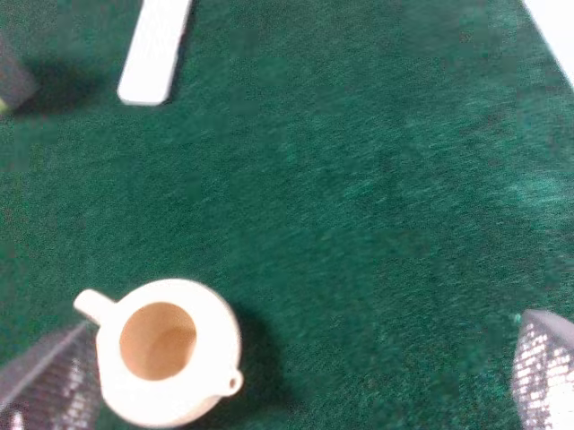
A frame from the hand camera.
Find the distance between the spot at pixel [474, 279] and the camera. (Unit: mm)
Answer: 390 mm
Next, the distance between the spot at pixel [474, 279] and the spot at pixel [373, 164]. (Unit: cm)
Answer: 11.8 cm
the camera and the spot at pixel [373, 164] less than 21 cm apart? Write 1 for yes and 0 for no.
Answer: 0
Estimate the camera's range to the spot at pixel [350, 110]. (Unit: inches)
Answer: 18.1 in
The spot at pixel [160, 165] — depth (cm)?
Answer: 44.3 cm
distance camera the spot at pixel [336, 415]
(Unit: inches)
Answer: 13.9 in
